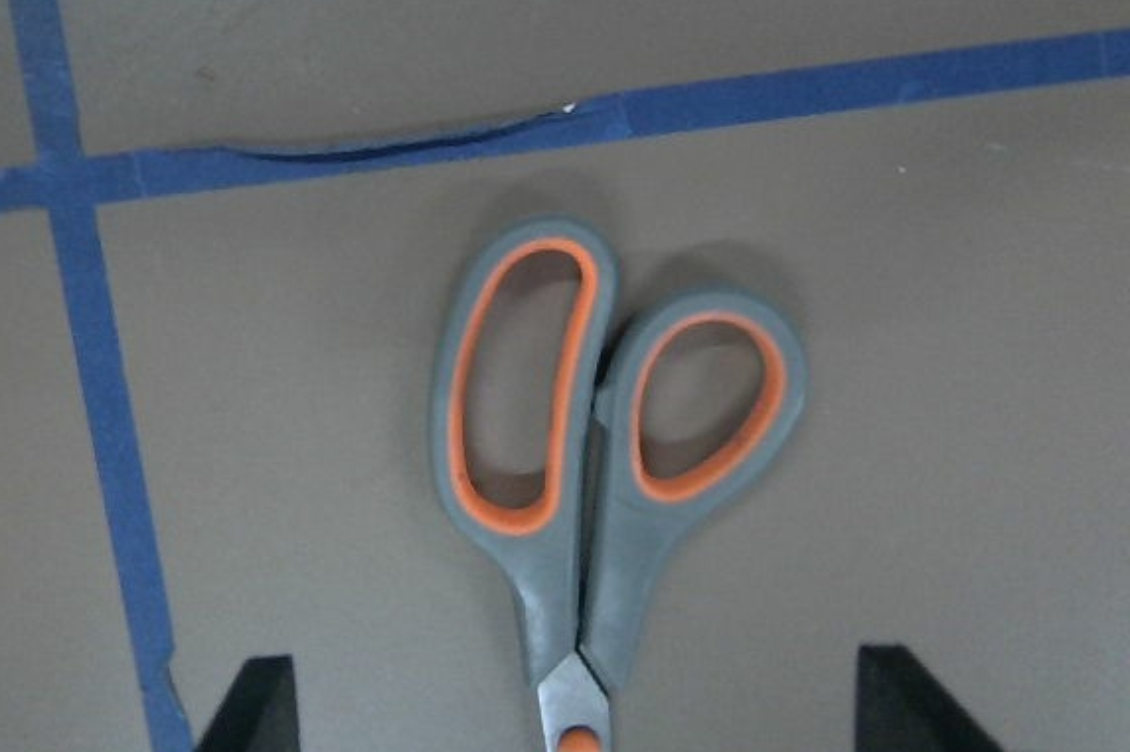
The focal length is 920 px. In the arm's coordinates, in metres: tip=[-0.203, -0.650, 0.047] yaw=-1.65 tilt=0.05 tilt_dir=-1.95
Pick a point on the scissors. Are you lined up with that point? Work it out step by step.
Scissors: at (579, 612)
Spot straight below the gripper: (551, 585)
Offset right in the image ≈ 0.007 m
Offset up in the image ≈ -0.008 m
Image right, in the arm's axes = (cos(yaw), sin(yaw)) = (cos(-1.65), sin(-1.65)) = (-0.079, -0.997)
Image up, in the arm's axes = (-sin(yaw), cos(yaw)) = (0.997, -0.079)
Move = offset right × image right + offset up × image up = 0.007 × (-0.079, -0.997) + (-0.008) × (0.997, -0.079) = (-0.009, -0.006) m
Target = tip + move = (-0.203, -0.650) + (-0.009, -0.006) = (-0.212, -0.656) m
Length of the move = √((-0.009)² + (-0.006)²) = 0.011 m
Lined up (within 0.02 m)? 0.011 < 0.02, so yes
